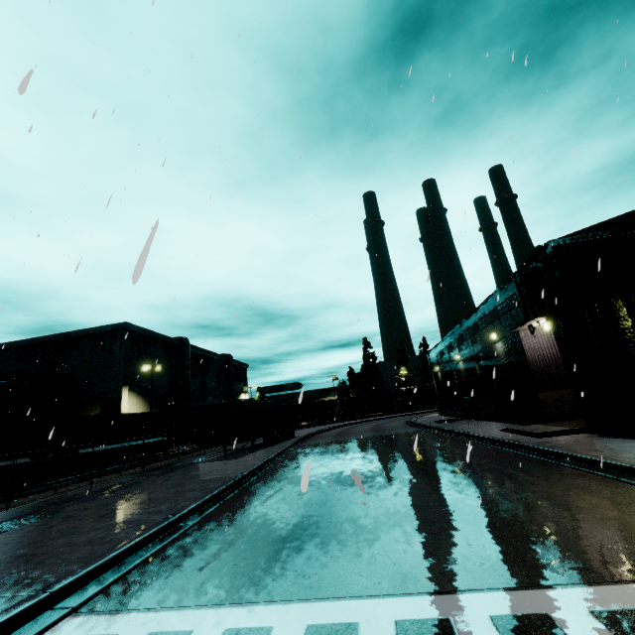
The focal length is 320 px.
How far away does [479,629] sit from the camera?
342 cm

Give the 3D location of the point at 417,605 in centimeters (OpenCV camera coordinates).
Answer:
(124, 358, 395)

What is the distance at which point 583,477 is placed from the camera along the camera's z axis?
8.18m

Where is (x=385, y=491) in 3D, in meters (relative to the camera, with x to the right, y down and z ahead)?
(1.98, 5.07, 9.24)

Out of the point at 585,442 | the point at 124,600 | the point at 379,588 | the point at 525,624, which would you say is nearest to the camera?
the point at 525,624

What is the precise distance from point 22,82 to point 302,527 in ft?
27.0

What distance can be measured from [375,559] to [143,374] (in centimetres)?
4395

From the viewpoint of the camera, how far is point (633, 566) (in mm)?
4176

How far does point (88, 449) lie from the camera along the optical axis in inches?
909

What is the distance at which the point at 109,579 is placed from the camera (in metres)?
5.58

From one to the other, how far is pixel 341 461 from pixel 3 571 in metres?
12.1

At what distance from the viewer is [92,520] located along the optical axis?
9.11 meters

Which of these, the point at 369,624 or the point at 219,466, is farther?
the point at 219,466

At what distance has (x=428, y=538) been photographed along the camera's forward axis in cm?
579

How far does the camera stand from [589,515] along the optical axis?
232 inches

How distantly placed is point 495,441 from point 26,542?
1685 cm

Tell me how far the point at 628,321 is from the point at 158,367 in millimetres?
41020

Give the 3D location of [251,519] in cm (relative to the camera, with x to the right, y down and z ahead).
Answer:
(-171, 524, 823)

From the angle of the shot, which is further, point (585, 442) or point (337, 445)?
point (337, 445)

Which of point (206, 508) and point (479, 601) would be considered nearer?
point (479, 601)

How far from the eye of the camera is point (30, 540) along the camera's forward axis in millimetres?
7918

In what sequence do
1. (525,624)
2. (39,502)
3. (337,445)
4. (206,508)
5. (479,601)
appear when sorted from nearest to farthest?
(525,624) < (479,601) < (206,508) < (39,502) < (337,445)

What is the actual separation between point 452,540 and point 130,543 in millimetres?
6458
